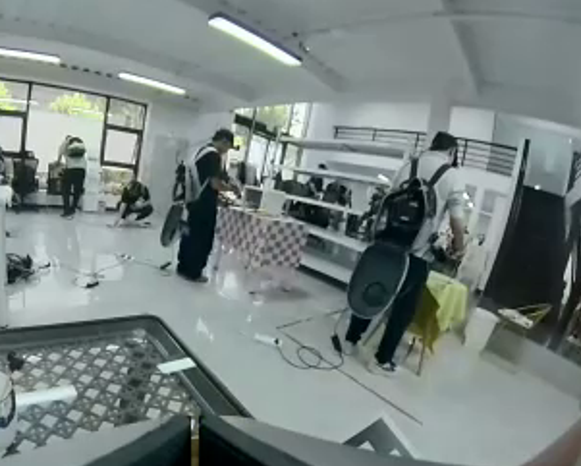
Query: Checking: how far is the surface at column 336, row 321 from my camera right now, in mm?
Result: 2767 mm or so.
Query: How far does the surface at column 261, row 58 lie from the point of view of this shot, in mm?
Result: 4048 mm or so.
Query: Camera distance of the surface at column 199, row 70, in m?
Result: It's roughly 4.631 m from the lens.
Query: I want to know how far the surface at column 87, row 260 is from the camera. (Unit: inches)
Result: 99.1 in.
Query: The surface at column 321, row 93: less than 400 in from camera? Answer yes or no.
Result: Yes
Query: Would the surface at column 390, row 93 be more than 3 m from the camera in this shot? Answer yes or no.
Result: Yes
